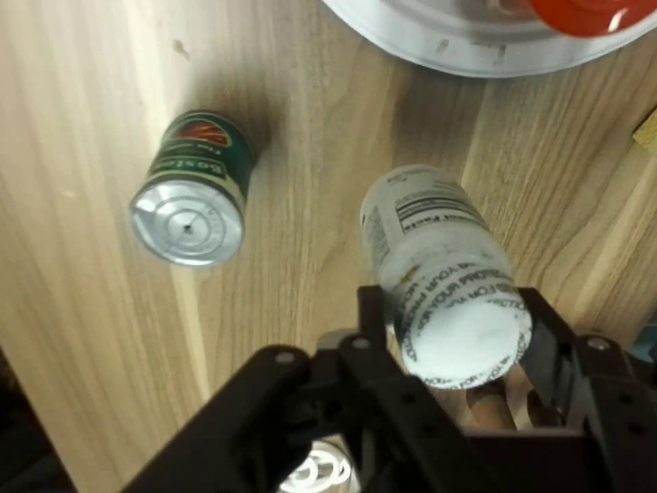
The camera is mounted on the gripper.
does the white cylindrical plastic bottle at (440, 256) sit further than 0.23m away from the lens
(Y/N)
N
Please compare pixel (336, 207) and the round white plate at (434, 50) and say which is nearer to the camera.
round white plate at (434, 50)
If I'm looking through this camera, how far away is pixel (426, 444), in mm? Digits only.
82
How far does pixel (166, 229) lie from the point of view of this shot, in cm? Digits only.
21
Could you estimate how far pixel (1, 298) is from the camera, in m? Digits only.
0.32
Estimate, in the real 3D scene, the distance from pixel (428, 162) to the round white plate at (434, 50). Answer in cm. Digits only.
7
